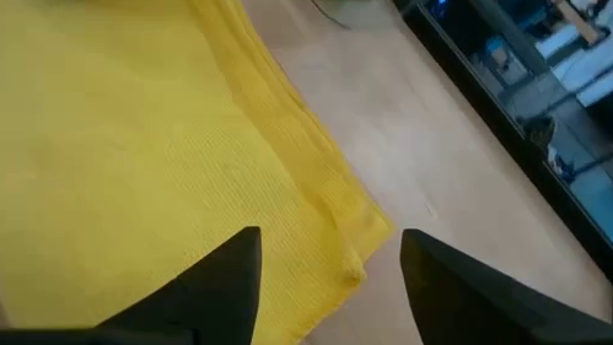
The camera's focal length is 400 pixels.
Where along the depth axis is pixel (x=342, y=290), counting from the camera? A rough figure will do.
181 millimeters
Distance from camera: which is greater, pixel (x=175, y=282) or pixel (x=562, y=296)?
pixel (x=562, y=296)
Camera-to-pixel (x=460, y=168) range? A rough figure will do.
329 millimeters
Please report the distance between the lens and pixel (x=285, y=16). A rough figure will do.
293 millimeters
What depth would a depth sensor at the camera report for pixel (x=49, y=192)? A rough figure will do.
134 millimeters
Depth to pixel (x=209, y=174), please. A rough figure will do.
174 millimeters
